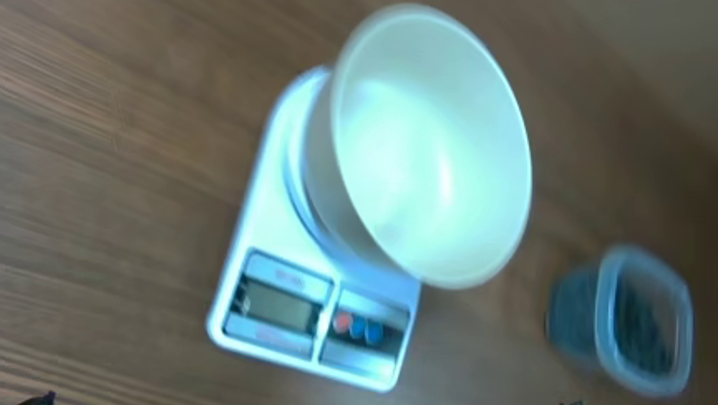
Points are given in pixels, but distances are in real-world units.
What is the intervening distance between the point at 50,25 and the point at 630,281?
53.9 centimetres

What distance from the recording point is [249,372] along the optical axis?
0.338 meters

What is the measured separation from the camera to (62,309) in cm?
27.7

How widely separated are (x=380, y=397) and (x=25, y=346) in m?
0.244

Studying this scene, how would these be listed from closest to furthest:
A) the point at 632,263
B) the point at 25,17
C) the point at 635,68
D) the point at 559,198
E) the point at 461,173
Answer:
the point at 25,17 → the point at 461,173 → the point at 632,263 → the point at 559,198 → the point at 635,68

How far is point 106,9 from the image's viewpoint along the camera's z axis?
0.320m

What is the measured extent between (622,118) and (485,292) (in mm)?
346

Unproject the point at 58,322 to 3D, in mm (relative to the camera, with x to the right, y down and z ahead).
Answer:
(-162, 65, 276)

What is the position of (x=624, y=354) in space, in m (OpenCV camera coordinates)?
(0.245, 0.141, 0.504)

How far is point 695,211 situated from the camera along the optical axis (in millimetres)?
787

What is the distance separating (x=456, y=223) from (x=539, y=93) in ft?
0.859

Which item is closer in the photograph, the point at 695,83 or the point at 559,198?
the point at 559,198

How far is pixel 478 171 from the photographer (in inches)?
15.57

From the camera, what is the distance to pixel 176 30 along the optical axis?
345 millimetres

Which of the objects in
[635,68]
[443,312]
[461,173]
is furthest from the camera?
[635,68]

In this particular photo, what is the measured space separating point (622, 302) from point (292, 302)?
1.160 ft

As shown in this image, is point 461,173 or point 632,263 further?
point 632,263

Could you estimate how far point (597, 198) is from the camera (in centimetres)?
63.1

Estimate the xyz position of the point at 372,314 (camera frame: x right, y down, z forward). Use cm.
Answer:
(0.9, 8.0, 37.9)

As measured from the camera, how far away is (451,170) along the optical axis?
40.4cm

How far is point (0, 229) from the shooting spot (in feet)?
0.874

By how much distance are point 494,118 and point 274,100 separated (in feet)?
0.508

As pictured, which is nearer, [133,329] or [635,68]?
[133,329]
